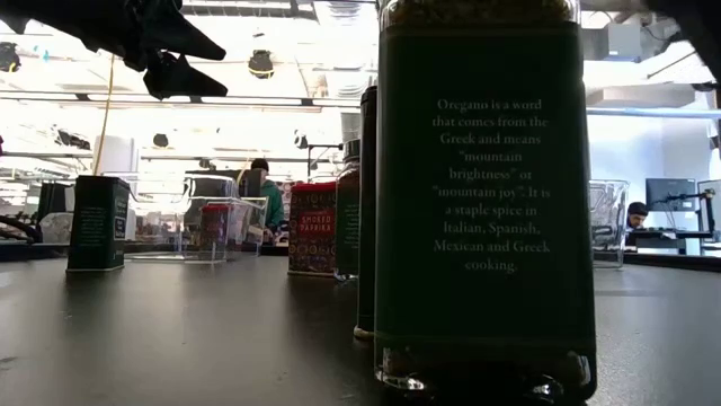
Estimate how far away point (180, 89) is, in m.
0.452
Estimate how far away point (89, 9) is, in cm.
37.0
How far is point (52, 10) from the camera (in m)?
0.368
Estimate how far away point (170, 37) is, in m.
0.362
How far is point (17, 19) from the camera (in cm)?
37.7
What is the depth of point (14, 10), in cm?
36.9
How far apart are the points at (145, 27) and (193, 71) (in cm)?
11.7
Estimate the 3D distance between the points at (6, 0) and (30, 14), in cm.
1.9
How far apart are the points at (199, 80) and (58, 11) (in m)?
0.143
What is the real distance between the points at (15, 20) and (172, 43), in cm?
17.0
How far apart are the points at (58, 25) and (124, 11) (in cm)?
12.4
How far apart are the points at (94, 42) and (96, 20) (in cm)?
2.7
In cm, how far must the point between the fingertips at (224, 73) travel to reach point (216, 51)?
4.4
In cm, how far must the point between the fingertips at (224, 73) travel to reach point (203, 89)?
4.7
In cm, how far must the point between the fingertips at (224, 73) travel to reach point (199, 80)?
5.1
